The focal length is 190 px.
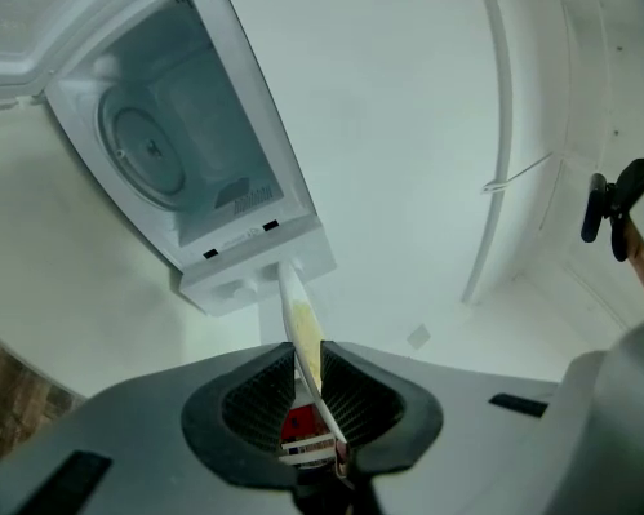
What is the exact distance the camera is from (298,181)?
0.806 ft

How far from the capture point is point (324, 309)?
1109 millimetres

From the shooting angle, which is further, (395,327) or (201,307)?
(395,327)

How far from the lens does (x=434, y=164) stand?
71.8 cm

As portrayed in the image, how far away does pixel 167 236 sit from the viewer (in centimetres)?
24.9

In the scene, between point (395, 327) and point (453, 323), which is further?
point (453, 323)

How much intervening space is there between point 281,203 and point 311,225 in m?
0.05

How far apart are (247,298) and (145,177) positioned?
0.26 metres

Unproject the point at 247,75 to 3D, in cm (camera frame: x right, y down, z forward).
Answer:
(-7.6, -19.0, 14.7)

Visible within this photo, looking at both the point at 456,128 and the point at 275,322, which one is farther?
the point at 275,322

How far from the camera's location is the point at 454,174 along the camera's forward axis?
0.77m

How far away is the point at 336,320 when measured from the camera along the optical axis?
1213mm

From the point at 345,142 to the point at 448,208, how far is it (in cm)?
64.9

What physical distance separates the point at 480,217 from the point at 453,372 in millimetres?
1331

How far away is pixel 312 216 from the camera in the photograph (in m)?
0.28

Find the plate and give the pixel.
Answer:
(293, 305)

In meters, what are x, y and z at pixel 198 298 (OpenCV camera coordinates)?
(-0.211, 0.074, 0.296)

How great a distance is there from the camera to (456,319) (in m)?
1.87
